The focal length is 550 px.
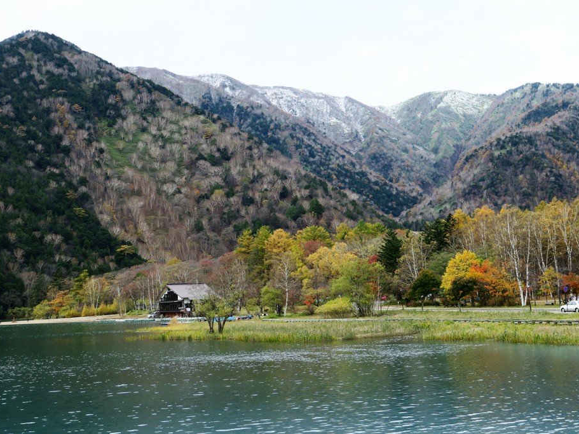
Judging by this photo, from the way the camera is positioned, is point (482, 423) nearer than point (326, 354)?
Yes

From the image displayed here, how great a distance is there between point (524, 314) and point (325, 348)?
26690 mm

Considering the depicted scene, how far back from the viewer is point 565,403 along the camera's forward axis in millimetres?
29275

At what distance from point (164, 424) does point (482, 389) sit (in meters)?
19.0

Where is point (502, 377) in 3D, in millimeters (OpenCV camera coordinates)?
(14148, 10663, 36956)

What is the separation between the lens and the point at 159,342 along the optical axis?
72.1 m

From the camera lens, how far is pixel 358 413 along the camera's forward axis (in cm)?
2911

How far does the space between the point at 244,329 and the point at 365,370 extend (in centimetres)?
3623

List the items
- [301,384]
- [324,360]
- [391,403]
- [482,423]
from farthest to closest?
[324,360] > [301,384] > [391,403] > [482,423]

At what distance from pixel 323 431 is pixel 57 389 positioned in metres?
23.9

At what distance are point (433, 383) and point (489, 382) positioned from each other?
351 centimetres

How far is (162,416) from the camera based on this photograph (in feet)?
98.9

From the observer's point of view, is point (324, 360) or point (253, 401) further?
point (324, 360)

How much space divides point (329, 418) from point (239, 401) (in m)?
7.12

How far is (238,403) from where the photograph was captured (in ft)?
107

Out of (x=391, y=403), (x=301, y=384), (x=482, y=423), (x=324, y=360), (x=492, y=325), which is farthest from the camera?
(x=492, y=325)

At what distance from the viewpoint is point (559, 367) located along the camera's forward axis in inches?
1543

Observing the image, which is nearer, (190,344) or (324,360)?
(324,360)

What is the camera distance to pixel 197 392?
36.7 meters

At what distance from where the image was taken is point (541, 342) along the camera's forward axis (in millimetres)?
51850

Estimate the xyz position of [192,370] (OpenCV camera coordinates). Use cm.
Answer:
(-817, 1293, 4602)

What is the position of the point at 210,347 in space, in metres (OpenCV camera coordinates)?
(-9.32, 15.29, 64.28)

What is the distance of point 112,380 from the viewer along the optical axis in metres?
43.2
